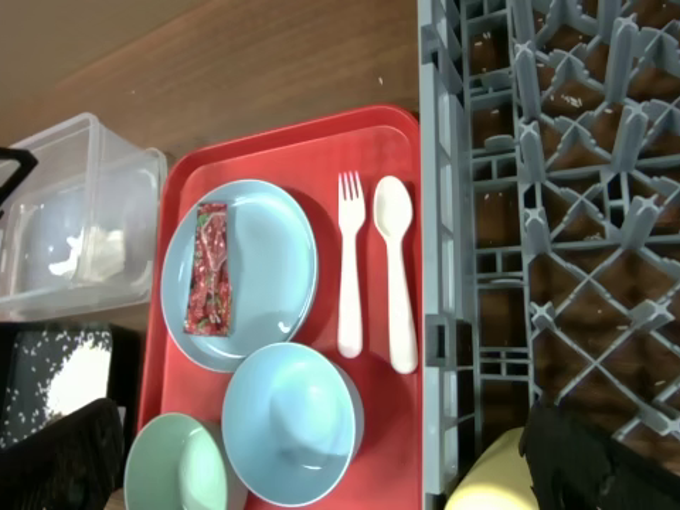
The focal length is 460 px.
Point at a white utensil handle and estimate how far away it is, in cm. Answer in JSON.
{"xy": [350, 305], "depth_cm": 38.3}
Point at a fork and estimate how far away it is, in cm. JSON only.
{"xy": [350, 184], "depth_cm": 40.9}
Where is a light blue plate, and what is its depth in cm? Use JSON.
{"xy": [272, 252], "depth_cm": 44.0}
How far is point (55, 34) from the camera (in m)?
0.62
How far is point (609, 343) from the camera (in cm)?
29.8
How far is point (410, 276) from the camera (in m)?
0.37
